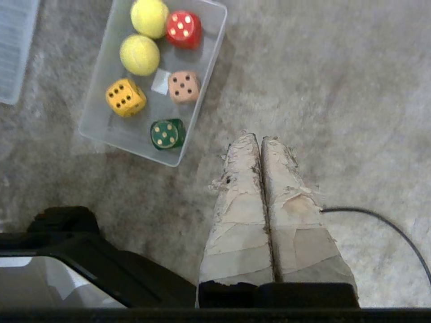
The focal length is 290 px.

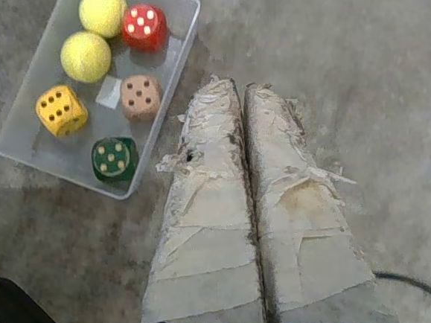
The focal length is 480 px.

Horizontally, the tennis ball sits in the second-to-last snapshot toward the left.
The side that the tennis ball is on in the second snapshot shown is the left.
